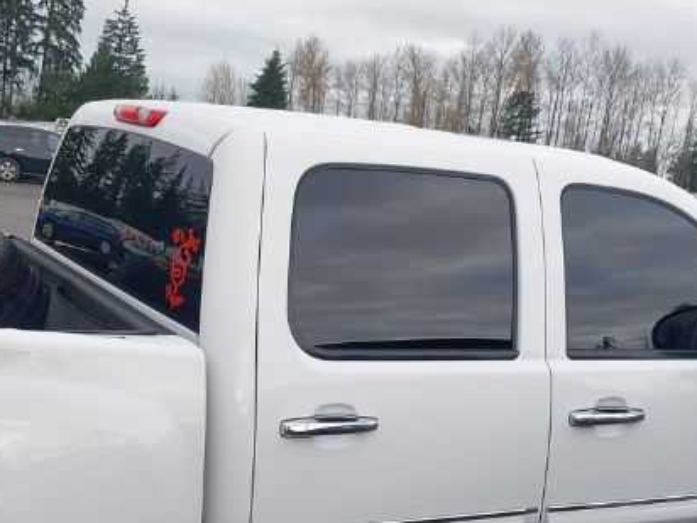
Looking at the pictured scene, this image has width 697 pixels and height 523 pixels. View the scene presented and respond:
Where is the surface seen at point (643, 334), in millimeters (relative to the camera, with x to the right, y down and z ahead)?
(1018, 252, 4089)

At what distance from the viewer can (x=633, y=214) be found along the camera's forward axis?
13.7 ft

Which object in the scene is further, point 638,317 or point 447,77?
point 447,77

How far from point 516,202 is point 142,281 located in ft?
4.05

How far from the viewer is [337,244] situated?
139 inches

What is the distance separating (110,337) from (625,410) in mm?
1750

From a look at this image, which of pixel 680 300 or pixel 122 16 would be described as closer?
pixel 680 300

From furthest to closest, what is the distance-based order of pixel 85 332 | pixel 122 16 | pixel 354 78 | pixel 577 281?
pixel 122 16
pixel 354 78
pixel 577 281
pixel 85 332

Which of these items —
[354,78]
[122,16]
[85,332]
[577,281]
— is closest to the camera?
[85,332]

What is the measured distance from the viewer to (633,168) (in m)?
4.43

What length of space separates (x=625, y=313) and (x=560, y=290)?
30 centimetres

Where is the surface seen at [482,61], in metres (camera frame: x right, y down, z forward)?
(6.59, -9.73, 59.28)

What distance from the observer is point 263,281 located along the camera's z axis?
333 centimetres

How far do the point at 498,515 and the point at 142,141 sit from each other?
170 centimetres

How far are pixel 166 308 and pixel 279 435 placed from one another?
54 centimetres

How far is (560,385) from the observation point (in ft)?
12.4

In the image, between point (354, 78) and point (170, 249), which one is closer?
point (170, 249)

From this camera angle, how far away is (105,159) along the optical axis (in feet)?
13.9

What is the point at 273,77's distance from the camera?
175ft

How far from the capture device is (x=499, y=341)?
12.3 feet

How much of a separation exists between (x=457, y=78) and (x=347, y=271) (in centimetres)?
5803

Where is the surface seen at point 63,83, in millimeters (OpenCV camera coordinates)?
(-18820, -11655, 78990)

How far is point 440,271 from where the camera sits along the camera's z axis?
12.2 feet
